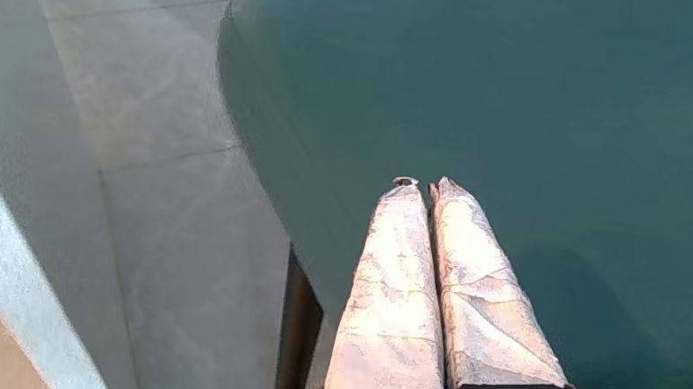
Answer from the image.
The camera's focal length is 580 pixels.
Is it the case that the point at 258,255 lies farther from the camera than the point at 135,358? Write 1 for yes and 0 for no.
1
Length of the straight line joining the point at 258,255 and the point at 119,147?
Just about 38.5 centimetres.
Can you tell me whether the point at 3,294 or the point at 126,215 is closer to the camera?
That would be the point at 3,294.
Let me know the depth of the point at 189,334.
It's 85.9 centimetres away.
Using depth, how far is the point at 126,215 from the point at 125,188?
That's roughly 6.9 centimetres.
